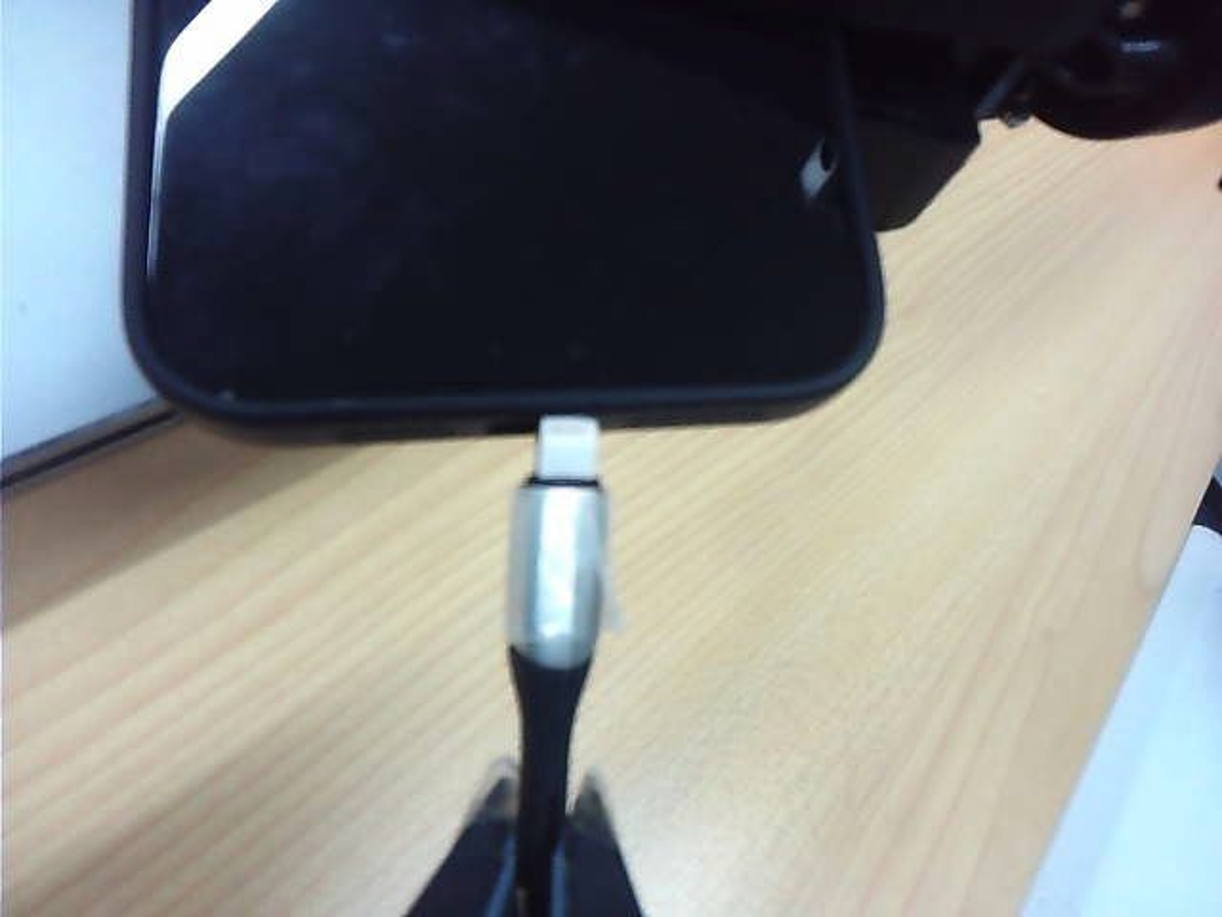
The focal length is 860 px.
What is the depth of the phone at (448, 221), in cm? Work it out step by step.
Actual size ≈ 7.6 cm
Edge pixels: (125, 221), (869, 221)
Apparent size = 869 - 125 = 744 px
Depth = focal length × actual size / apparent size = 860 × 7.6 / 744 = 8.8 cm
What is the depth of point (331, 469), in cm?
17.6
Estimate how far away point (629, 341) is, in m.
0.09
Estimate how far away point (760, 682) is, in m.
0.20
